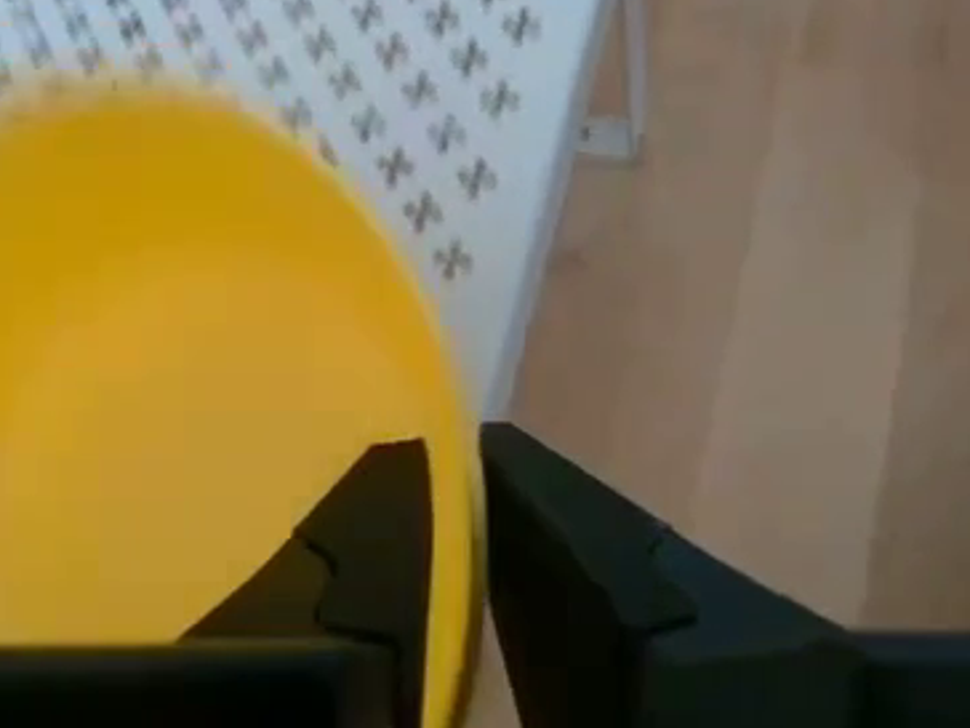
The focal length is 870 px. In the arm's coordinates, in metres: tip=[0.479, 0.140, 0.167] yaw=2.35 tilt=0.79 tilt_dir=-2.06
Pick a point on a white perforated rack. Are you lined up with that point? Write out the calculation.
White perforated rack: pixel (305, 1)
Where the gripper would land if lowered vertically: (560, 572)
Error right in the image ≈ -0.031 m
Error up in the image ≈ 0.102 m
Image right, in the arm's axes = (cos(yaw), sin(yaw)) = (cos(2.35), sin(2.35)) = (-0.703, 0.711)
Image up, in the arm's axes = (-sin(yaw), cos(yaw)) = (-0.711, -0.703)
Move = error right × image right + error up × image up = -0.031 × (-0.703, 0.711) + 0.102 × (-0.711, -0.703) = (-0.051, -0.094) m
New position = tip + move = (0.479, 0.140) + (-0.051, -0.094) = (0.428, 0.046) m
Length of the move = √((-0.051)² + (-0.094)²) = 0.107 m
Lined up (within 0.02 m)? 0.107 ≥ 0.02, so no
